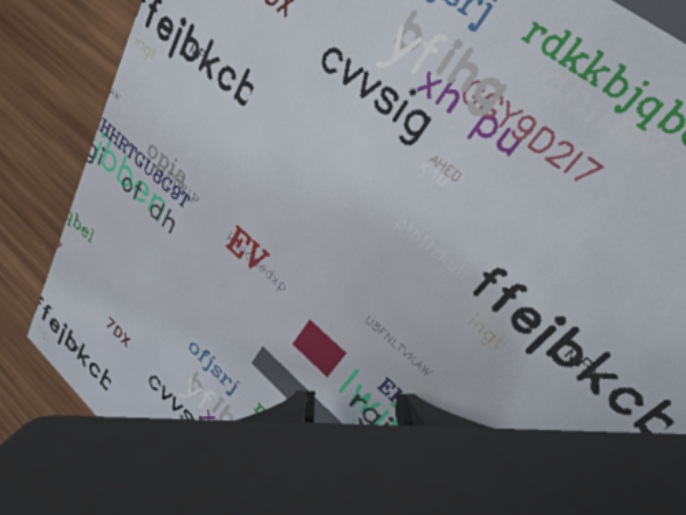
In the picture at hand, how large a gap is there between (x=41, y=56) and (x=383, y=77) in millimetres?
148

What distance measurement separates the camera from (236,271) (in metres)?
0.17

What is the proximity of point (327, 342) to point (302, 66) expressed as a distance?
0.09 meters

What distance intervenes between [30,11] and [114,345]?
0.458 ft

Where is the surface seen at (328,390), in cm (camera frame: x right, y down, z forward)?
(-0.5, 4.5, 16.4)

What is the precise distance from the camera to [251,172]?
0.523ft

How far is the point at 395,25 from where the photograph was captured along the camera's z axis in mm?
130

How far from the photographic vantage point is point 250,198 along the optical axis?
0.531 feet

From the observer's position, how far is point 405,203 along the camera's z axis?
0.457 feet

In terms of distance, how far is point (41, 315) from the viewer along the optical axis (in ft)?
0.75

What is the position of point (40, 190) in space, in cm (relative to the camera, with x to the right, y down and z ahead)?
(-13.4, -3.0, 21.0)

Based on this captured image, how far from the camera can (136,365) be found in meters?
0.20

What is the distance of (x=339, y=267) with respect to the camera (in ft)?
0.50

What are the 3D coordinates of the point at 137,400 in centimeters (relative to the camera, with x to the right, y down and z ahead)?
(-9.0, 6.3, 21.0)

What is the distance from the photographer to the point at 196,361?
189mm

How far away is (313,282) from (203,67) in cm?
7.9

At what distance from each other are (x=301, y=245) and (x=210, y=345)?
59 millimetres
